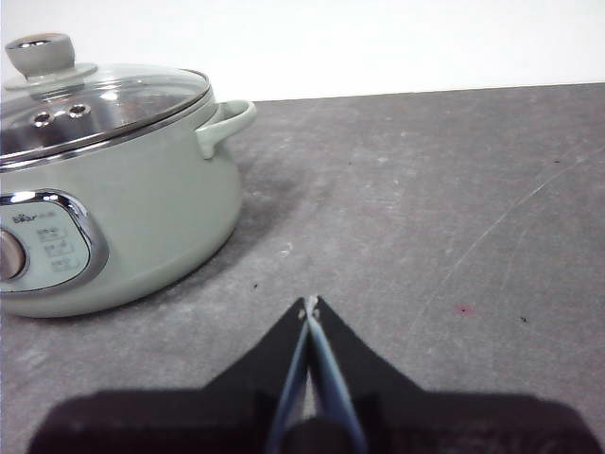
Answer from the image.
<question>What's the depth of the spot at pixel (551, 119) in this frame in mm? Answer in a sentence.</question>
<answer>It's 552 mm away.</answer>
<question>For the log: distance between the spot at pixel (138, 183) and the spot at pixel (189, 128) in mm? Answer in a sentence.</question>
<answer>My estimate is 57 mm.</answer>
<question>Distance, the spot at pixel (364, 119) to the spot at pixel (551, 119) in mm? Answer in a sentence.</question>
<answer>That's roughly 250 mm.</answer>
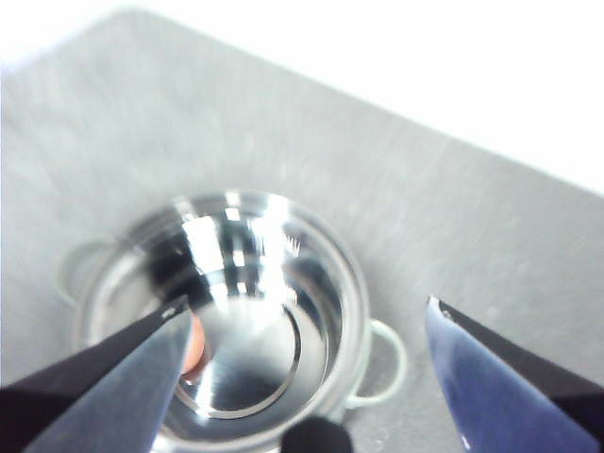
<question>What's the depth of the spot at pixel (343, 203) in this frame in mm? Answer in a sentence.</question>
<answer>It's 589 mm away.</answer>
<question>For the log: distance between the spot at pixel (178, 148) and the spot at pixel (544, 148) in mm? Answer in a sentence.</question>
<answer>My estimate is 541 mm.</answer>
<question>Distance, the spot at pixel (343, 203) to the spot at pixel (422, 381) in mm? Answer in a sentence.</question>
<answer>That's roughly 249 mm.</answer>
